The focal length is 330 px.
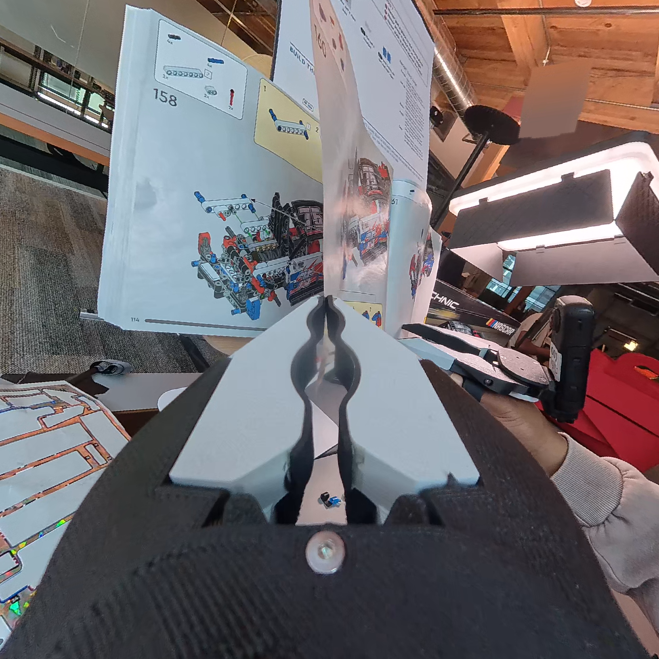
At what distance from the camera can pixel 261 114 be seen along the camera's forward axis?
0.785 ft

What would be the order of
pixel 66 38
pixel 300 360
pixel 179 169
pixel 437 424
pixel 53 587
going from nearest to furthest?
1. pixel 53 587
2. pixel 437 424
3. pixel 300 360
4. pixel 179 169
5. pixel 66 38

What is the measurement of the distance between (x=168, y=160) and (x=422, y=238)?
32.3 cm

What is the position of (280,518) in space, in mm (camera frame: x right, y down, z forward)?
(-46, 184, 315)

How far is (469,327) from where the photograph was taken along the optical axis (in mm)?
670

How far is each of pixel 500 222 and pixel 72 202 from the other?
326.3 centimetres

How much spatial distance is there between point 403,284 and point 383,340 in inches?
12.08

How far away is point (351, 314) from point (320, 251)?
0.202 meters

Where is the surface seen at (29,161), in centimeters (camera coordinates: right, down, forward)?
(-104.2, -58.3, 113.6)

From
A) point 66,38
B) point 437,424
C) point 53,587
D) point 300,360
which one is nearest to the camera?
point 53,587

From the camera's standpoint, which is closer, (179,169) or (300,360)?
(300,360)

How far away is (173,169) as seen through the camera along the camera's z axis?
0.208 metres

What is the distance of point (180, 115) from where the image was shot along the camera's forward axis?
0.678 ft

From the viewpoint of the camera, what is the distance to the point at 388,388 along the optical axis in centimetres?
8.6

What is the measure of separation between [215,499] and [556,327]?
35.6 centimetres

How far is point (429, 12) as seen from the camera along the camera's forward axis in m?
3.303

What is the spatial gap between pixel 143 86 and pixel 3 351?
143.8 centimetres

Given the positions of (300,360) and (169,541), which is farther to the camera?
(300,360)

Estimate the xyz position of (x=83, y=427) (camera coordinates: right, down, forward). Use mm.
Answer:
(-220, 89, 293)

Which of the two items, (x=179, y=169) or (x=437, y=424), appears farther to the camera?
(x=179, y=169)

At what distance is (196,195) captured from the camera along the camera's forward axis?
0.218m

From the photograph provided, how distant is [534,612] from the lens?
0.044 m

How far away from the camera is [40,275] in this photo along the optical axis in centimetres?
163.3
